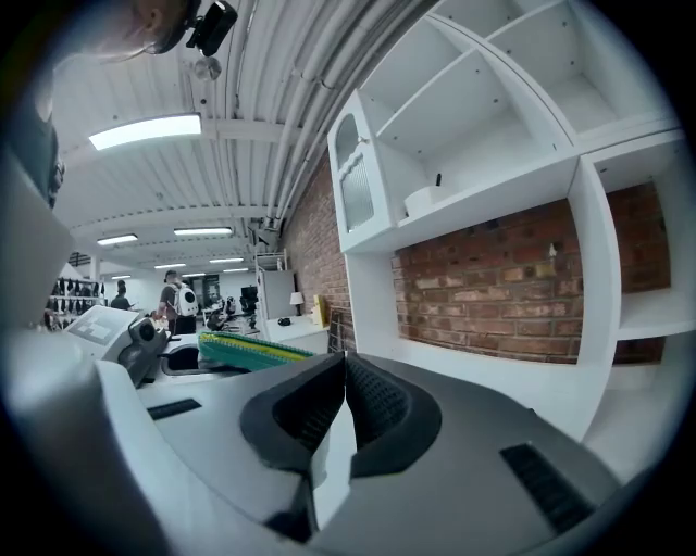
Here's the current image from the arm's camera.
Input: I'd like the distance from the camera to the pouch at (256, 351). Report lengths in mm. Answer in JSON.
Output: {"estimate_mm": 114}
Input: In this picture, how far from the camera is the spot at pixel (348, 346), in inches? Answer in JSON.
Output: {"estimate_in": 53}
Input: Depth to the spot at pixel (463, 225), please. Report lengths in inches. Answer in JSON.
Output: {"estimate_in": 17}
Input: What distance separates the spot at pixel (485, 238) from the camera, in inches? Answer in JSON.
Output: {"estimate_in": 18}
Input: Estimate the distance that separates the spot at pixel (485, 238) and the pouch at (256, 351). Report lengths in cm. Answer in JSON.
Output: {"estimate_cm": 66}
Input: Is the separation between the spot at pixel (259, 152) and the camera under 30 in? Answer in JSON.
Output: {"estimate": false}
